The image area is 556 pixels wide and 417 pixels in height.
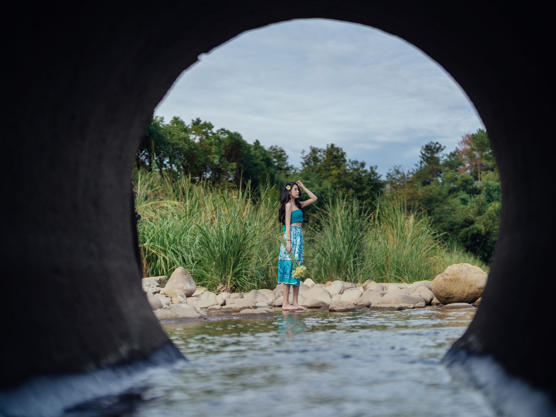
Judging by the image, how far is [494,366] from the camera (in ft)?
8.17

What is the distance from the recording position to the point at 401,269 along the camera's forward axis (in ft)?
36.6

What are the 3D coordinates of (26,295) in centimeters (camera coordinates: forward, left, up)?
(222, 111, -38)

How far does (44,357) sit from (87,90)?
1.35 meters

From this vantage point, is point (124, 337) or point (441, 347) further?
point (441, 347)

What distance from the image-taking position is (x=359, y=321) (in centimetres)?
599

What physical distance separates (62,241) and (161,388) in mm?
945

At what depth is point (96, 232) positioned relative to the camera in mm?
2944

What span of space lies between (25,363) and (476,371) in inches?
86.6

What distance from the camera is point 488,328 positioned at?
9.04 feet

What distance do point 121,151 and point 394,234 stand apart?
9.24 m

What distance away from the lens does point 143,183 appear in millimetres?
11930

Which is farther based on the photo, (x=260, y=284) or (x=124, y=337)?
(x=260, y=284)

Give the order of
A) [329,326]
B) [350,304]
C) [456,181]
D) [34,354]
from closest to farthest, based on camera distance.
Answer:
[34,354] → [329,326] → [350,304] → [456,181]

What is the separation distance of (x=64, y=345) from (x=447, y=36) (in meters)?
2.56

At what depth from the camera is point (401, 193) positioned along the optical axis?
26531mm

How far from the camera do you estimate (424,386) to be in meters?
2.73

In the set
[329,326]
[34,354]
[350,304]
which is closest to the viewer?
[34,354]

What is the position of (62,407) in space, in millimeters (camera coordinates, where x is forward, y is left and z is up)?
(2269, 972, -897)

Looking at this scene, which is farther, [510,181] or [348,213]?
[348,213]

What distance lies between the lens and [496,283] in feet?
9.50

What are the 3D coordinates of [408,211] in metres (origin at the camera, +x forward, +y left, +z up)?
(17.73, -4.58, -0.11)

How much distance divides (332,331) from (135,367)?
2.59m
